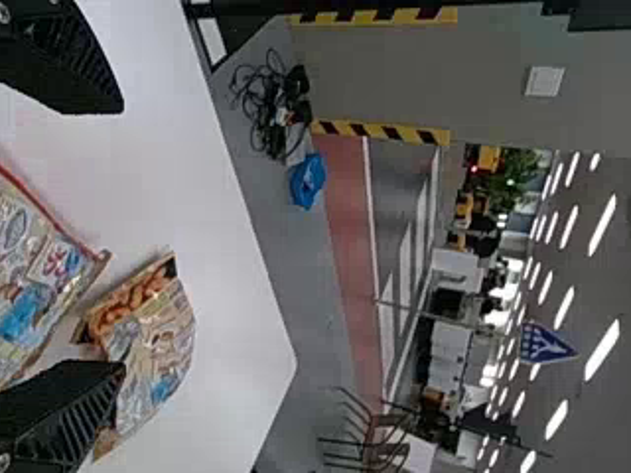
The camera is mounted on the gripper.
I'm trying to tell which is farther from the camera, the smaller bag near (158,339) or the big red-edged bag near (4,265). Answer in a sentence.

In terms of distance to the camera, between the smaller bag near (158,339) and the big red-edged bag near (4,265) the larger belongs to the smaller bag.

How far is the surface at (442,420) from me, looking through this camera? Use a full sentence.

The distance from the camera to the surface at (442,420) comes out to 8.17 meters.

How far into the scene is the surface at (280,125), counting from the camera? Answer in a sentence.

The surface at (280,125) appears at a camera distance of 2.12 meters.

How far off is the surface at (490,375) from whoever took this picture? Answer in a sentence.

The camera is separated from the surface at (490,375) by 9.16 meters.

